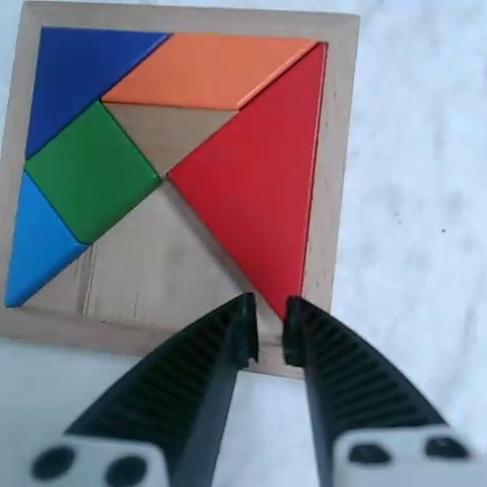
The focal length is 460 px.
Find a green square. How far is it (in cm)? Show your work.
Location: (91, 172)
Edges: (58, 135), (125, 213)
Size in the image = √((125 − 58)² + (213 − 135)²) = 103 px
Physical size ≈ 3.6 cm
Depth = focal length × physical size ÷ size in the image = 460 × 3.6 ÷ 103 = 16.1 cm
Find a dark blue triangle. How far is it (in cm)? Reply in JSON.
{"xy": [82, 61], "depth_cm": 15.8}
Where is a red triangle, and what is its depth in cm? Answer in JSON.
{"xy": [247, 180], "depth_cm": 15.7}
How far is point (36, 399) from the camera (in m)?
0.16
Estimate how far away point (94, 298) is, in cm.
16.3
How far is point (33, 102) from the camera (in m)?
0.16
